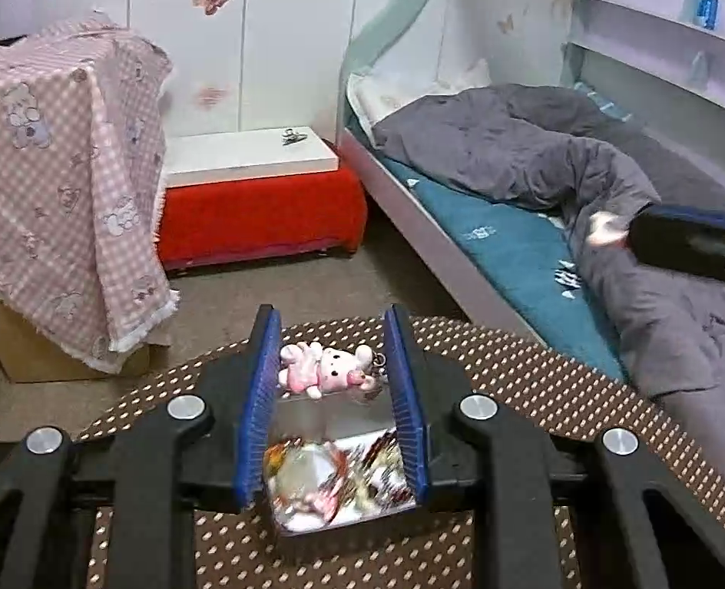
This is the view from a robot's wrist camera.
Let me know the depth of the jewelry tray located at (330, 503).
11.9 inches
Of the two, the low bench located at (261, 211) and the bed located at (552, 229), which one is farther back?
the low bench
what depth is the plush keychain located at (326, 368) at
5.0 inches
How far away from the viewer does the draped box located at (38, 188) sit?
29.6 inches
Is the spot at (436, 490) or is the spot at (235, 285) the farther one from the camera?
the spot at (235, 285)
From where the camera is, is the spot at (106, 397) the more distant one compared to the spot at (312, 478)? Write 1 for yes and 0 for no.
1
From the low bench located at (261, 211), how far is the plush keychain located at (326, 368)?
53.4 inches
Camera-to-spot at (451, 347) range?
16.8 inches
